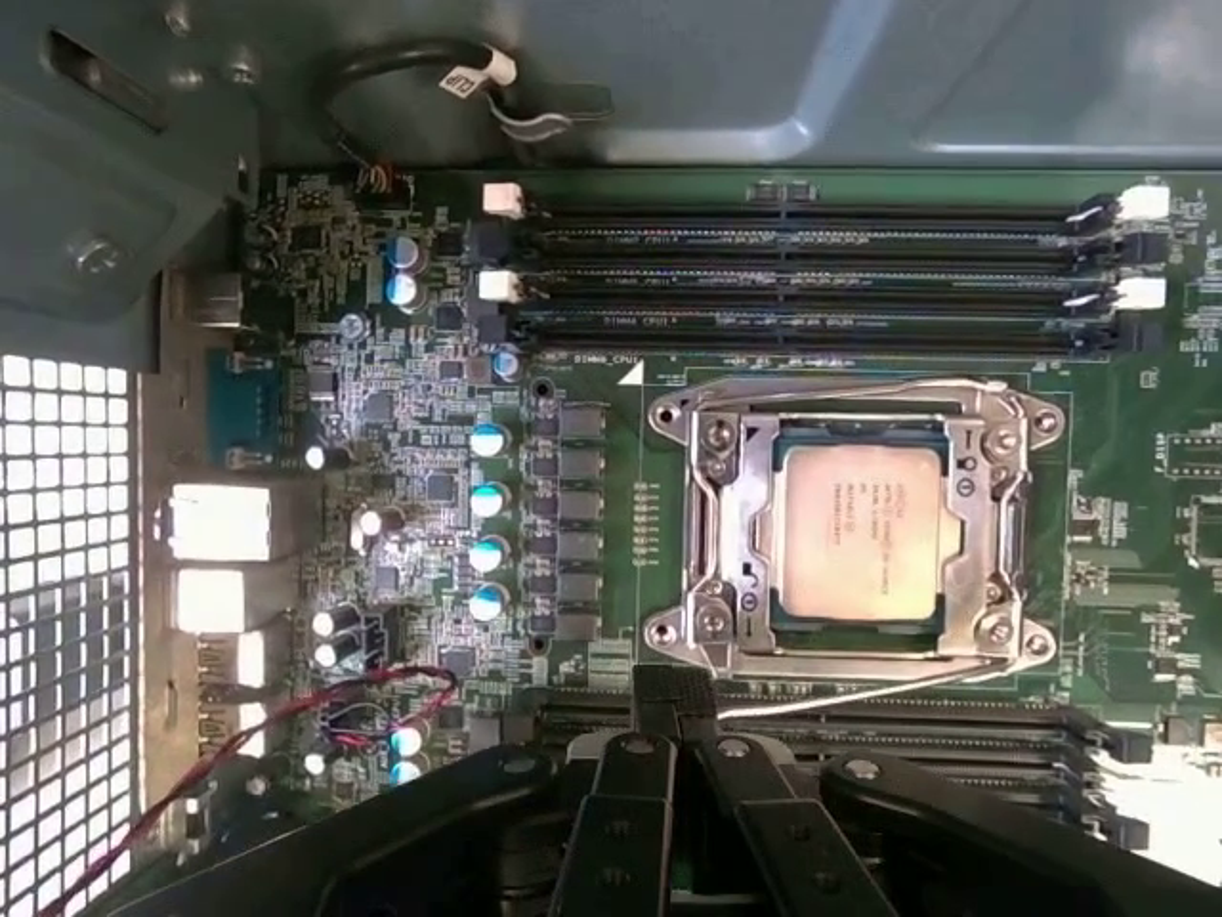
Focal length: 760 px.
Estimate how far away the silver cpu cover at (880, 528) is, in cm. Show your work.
True span ≈ 8.1 cm
Edges: (686, 525), (1022, 531)
Apparent span = sqrt((1022 - 686)^2 + (531 - 525)^2) = 336 px
Distance = focal length * true span / apparent span = 760 * 8.1 / 336 = 18.3 cm
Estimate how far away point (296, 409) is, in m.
0.20
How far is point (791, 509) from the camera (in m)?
0.18
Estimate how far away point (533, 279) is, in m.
0.18
